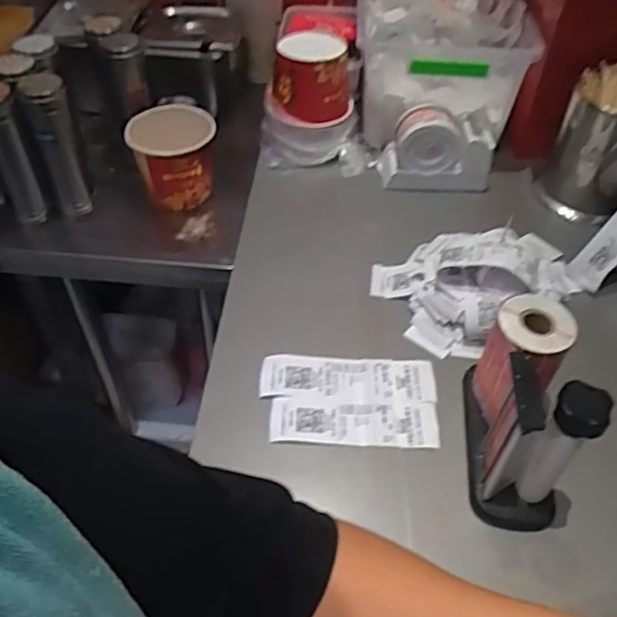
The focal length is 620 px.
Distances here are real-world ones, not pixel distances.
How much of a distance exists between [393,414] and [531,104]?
55.8 centimetres

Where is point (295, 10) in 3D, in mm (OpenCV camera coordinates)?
(-24, -534, 1106)

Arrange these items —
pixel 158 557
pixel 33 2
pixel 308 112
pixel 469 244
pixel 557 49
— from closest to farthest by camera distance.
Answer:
1. pixel 158 557
2. pixel 469 244
3. pixel 557 49
4. pixel 308 112
5. pixel 33 2

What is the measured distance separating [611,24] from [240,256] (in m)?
0.572

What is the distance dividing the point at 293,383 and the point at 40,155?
491 mm

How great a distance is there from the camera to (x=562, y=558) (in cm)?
56.5

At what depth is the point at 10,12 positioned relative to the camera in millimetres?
1068

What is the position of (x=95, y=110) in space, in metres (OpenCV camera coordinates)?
(-0.376, -0.350, 1.090)

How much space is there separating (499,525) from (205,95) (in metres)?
0.824

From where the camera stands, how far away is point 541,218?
35.29 inches

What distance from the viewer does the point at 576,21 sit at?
80.0cm

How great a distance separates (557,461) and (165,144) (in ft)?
2.075

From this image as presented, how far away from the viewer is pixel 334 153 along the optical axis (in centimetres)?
93.7

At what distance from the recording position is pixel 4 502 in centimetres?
22.6

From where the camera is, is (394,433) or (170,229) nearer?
(394,433)

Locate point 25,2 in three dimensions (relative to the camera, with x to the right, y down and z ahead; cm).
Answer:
(-51.1, -55.2, 111.6)

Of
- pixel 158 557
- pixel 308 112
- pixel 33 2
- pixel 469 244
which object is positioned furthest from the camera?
pixel 33 2

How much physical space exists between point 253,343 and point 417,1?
59.8 cm

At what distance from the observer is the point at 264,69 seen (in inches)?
45.59

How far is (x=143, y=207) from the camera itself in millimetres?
972

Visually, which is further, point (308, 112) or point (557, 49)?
point (308, 112)

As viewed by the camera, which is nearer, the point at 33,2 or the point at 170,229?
the point at 170,229

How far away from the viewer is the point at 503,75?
932 millimetres
